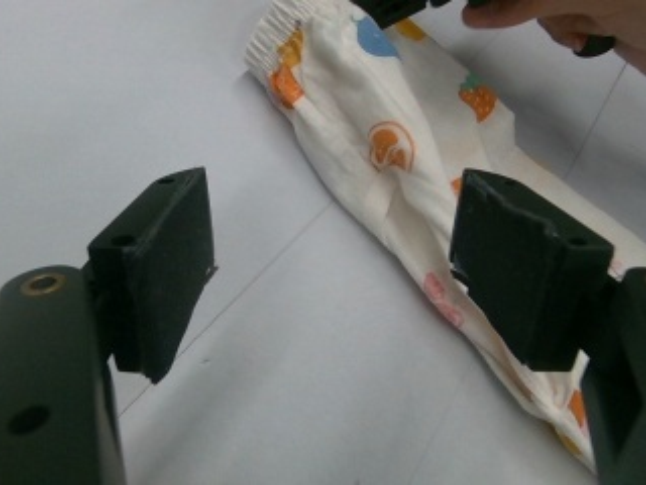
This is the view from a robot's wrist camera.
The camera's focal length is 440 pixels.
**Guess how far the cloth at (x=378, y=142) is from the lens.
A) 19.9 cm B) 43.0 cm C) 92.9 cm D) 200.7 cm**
A)

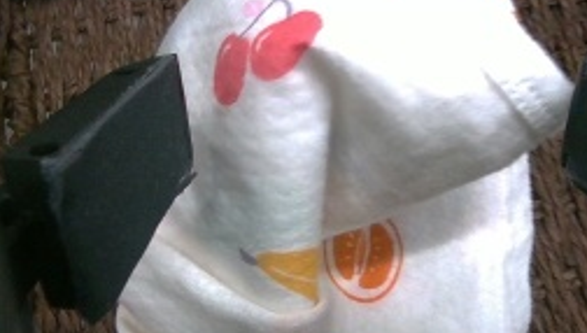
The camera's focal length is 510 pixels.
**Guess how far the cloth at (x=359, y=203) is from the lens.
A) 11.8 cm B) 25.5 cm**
A)

